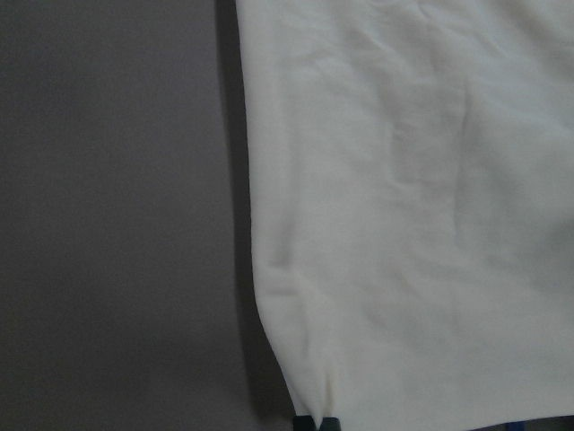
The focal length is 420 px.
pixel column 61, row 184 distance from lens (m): 0.162
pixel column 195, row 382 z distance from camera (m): 0.164
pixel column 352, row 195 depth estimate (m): 0.188
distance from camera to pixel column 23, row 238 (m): 0.156
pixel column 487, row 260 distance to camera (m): 0.196
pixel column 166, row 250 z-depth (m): 0.168
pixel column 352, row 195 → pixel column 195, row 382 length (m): 0.102
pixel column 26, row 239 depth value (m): 0.156
